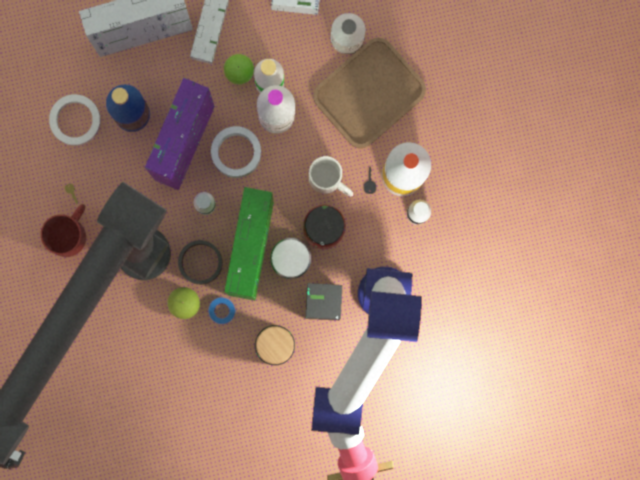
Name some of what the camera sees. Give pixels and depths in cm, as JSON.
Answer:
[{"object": "bottle", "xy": [204, 203], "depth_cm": 405.1}, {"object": "can", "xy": [290, 258], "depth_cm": 410.5}]

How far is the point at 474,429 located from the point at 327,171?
620 millimetres

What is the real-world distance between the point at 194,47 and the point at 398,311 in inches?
34.18

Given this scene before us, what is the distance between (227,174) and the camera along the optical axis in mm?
4100

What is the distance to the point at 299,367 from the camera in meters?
4.127

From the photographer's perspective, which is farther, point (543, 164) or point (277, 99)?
point (543, 164)

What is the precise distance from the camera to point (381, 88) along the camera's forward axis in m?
4.160

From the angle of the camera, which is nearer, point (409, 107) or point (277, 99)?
point (277, 99)

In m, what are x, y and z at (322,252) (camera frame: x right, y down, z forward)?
(0.005, 0.026, 4.141)

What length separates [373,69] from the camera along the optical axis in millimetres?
4162

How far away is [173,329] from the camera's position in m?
4.128

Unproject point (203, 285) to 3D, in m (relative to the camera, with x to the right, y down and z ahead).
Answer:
(-0.243, 0.095, 4.134)

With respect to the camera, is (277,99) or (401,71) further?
(401,71)

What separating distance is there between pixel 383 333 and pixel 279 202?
25.48 inches

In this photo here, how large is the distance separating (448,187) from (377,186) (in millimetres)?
149

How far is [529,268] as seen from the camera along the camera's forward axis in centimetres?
414.6

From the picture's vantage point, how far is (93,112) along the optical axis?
13.541ft

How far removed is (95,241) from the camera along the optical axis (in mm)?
3529
